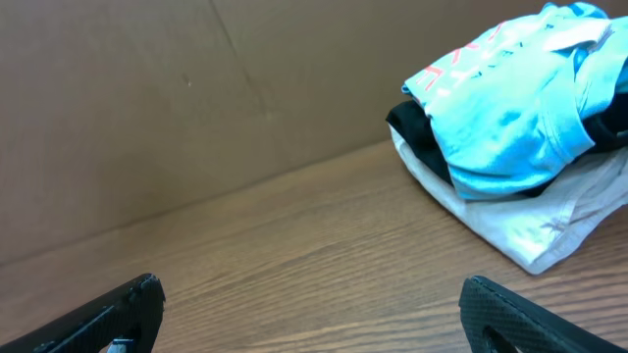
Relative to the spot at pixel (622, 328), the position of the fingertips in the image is higher.
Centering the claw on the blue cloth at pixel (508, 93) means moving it 16.8 cm right and 2.2 cm up.
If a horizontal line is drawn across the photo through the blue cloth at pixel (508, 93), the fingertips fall below it.
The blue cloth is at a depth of 27.1 cm.
